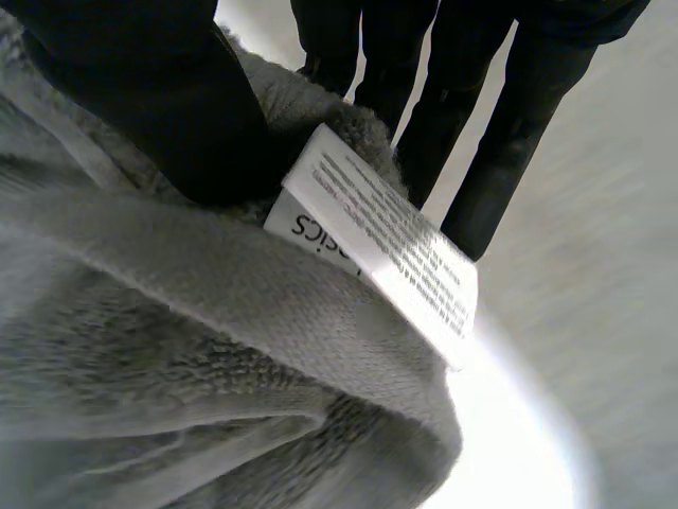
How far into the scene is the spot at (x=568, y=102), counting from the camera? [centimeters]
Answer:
49.8 centimeters
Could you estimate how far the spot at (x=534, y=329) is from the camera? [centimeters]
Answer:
57.1 centimeters
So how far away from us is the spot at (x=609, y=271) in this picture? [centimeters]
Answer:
51.4 centimeters
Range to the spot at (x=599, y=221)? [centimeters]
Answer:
50.8 centimeters
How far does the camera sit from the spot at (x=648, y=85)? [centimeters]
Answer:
45.9 centimeters
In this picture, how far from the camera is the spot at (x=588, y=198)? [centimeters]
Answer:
50.9 centimeters
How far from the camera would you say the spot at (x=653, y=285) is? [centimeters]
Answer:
49.6 centimeters
